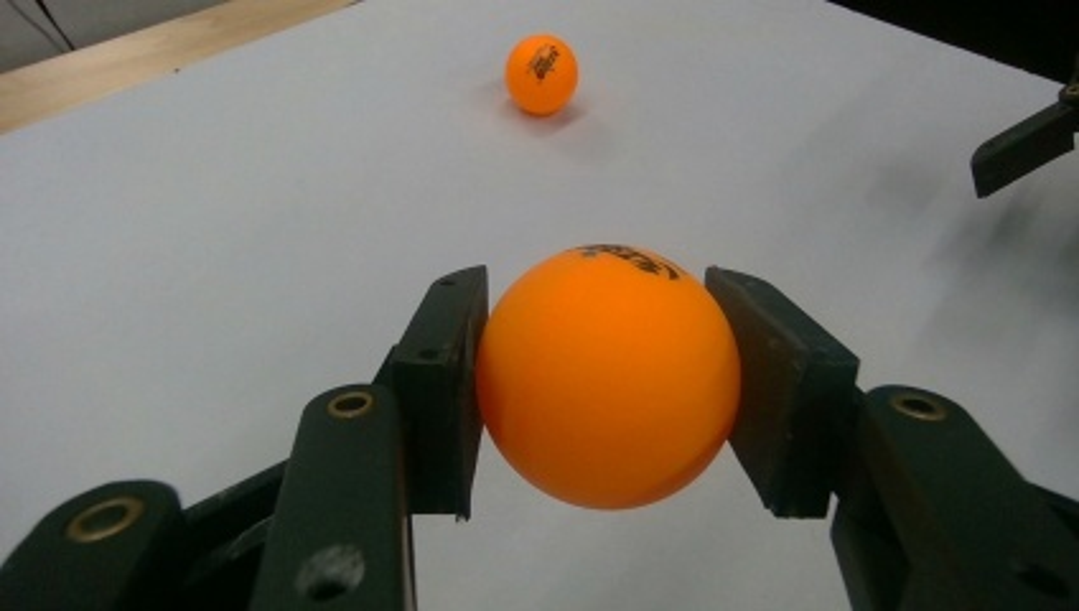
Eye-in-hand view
Hey, how wide's the orange ball located at (540, 64) in cm? Just the number.
Answer:
3.8
